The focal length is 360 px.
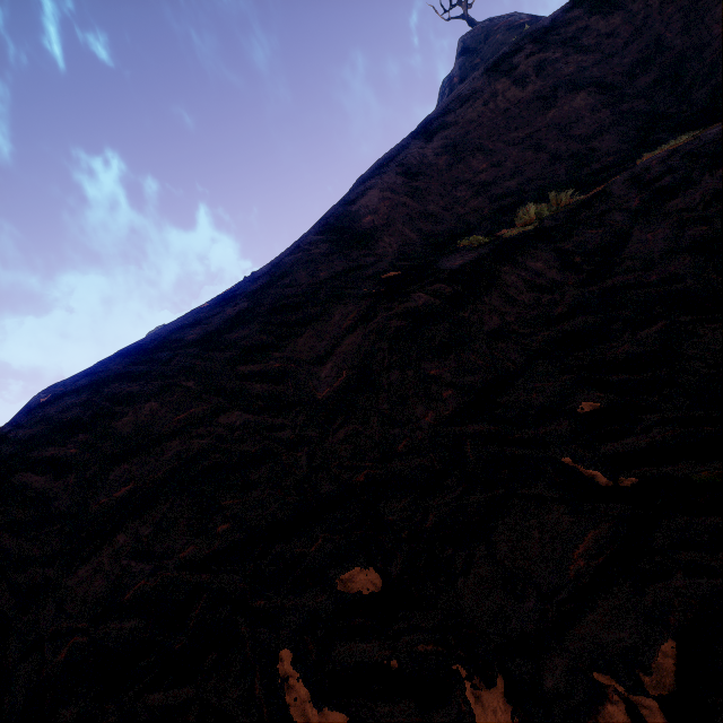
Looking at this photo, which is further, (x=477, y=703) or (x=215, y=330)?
(x=215, y=330)

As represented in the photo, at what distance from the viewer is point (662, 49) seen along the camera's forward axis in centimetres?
941

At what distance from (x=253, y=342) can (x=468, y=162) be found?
8.26 meters

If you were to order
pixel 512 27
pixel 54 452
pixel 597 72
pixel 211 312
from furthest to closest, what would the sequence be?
pixel 512 27 > pixel 597 72 > pixel 211 312 > pixel 54 452

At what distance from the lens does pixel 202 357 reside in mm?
6395

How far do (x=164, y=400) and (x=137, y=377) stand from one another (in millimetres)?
1020

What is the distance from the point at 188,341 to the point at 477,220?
727 centimetres

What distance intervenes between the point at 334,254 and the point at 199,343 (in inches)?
149

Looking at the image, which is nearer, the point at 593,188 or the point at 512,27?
the point at 593,188

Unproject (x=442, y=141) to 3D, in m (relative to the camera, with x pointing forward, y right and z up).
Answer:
(10.90, 2.44, 6.62)

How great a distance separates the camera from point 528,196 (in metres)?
8.99

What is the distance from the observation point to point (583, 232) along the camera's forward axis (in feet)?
19.7

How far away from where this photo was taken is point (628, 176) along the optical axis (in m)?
6.68

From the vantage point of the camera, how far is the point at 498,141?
33.6 feet

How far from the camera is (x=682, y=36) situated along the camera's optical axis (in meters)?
9.15

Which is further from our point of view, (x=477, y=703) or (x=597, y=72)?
(x=597, y=72)

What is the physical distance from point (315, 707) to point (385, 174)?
1132cm

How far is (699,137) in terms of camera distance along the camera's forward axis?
254 inches

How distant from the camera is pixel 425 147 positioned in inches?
432

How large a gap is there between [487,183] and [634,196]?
431 centimetres

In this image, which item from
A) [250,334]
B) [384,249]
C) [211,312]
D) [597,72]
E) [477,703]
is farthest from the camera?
[597,72]

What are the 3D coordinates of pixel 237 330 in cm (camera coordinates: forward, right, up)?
(693, -237, 60)

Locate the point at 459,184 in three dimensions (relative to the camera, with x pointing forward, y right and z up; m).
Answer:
(10.06, 2.72, 4.92)
